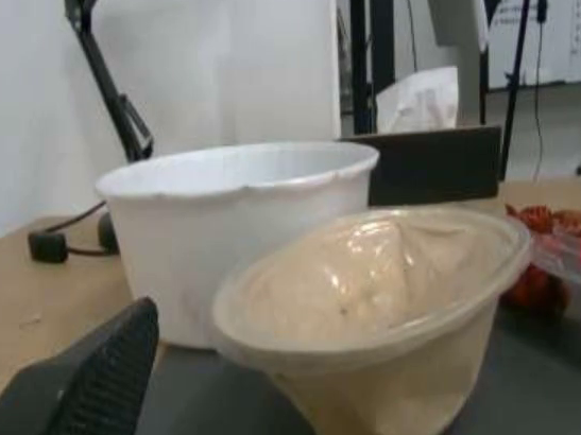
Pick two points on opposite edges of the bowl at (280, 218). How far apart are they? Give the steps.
Real size ≈ 17.7 cm
Opposite edges: (125, 270), (368, 189)
Size in the image = √((368 − 125)² + (270 − 189)²) = 256 px
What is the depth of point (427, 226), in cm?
34.6
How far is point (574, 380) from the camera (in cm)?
29.3
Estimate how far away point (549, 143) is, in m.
2.86
